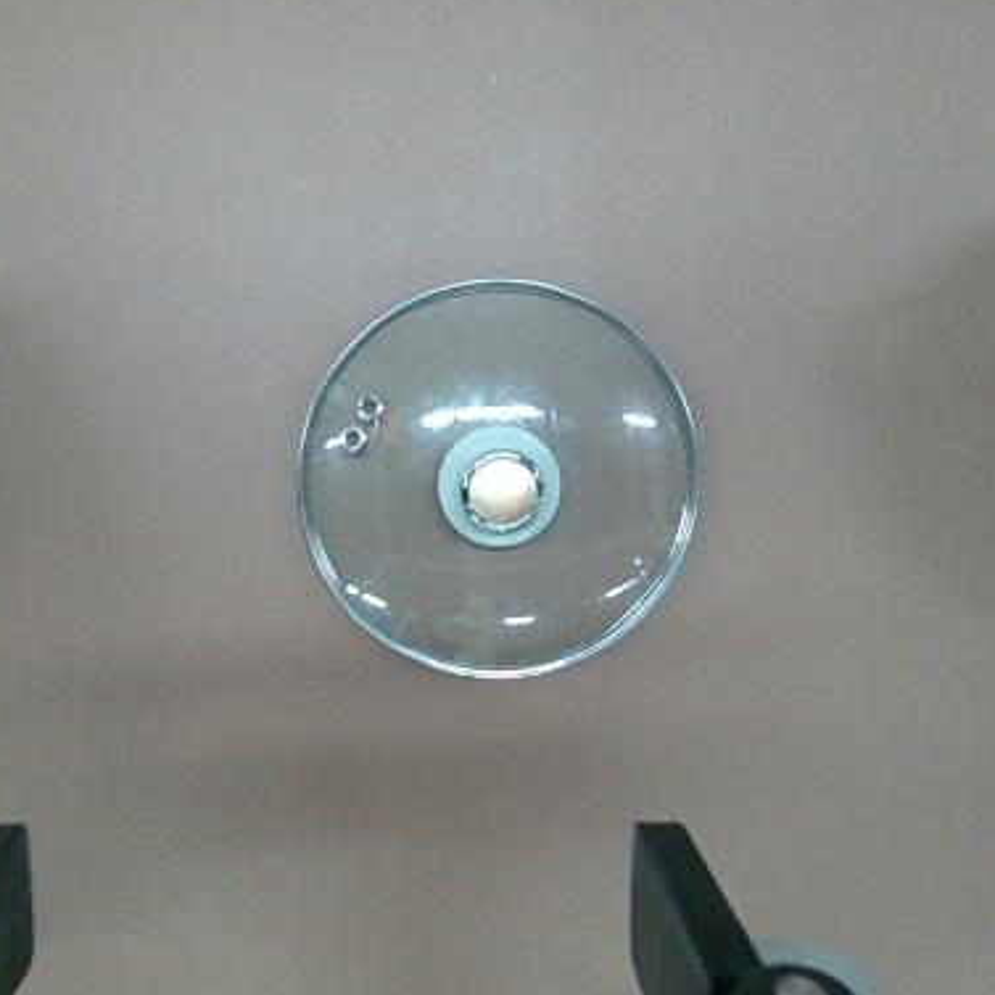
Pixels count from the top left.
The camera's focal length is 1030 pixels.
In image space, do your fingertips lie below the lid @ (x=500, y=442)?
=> Yes.
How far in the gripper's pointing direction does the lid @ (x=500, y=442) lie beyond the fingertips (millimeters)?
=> About 441 mm along the axis.
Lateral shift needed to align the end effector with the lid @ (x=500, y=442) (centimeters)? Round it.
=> About 7 cm right.
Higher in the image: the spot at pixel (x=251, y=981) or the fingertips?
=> The fingertips are higher in the image.
